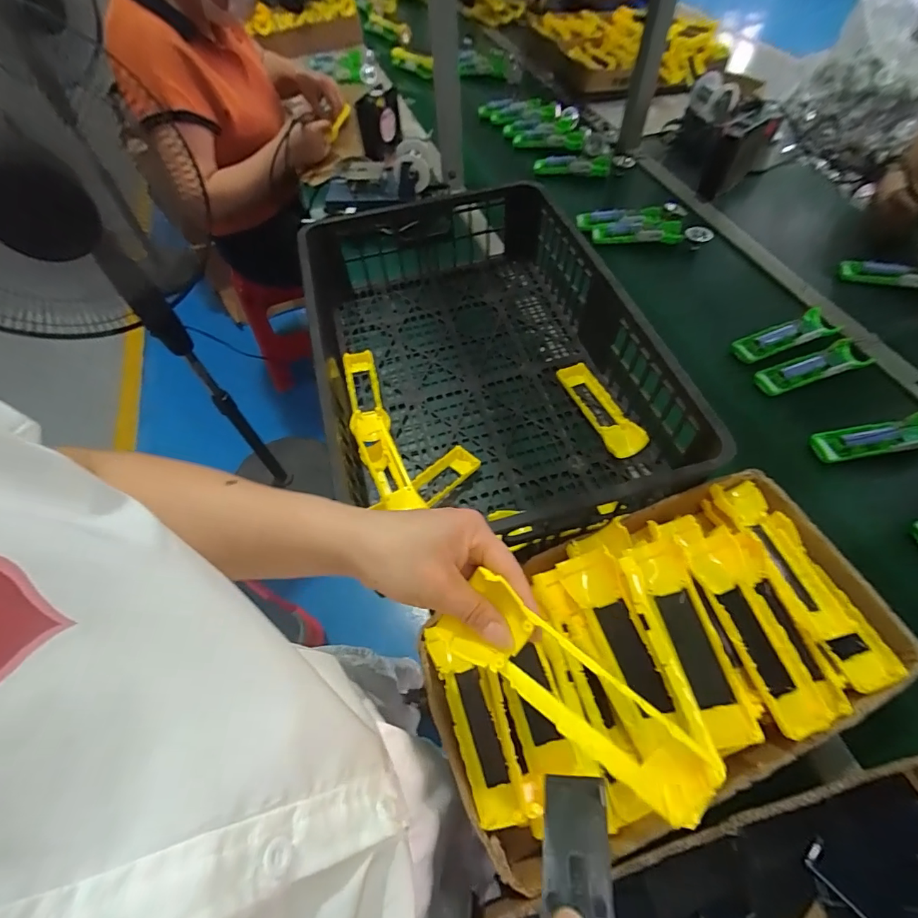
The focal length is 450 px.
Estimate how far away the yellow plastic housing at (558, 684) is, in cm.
25.3
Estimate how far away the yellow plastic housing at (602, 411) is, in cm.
63.6
